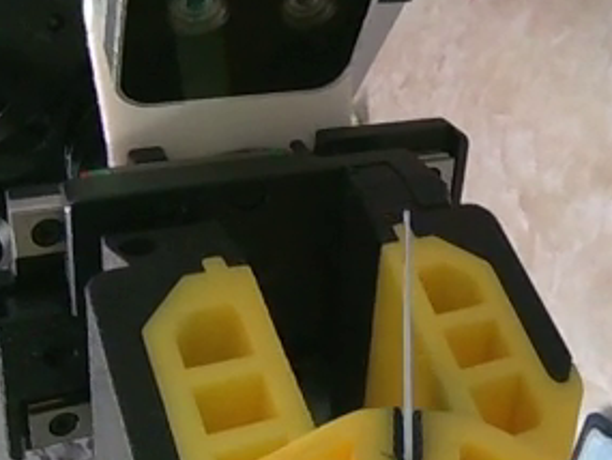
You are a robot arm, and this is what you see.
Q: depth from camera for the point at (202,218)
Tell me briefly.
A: Roughly 159 millimeters.
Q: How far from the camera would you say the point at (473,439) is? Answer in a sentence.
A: The point at (473,439) sits about 84 millimeters away.
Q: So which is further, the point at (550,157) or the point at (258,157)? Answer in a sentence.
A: The point at (550,157) is deeper.
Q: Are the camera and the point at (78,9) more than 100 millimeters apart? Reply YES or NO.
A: YES.
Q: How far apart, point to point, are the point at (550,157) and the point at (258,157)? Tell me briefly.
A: Best guess: 342 millimeters.
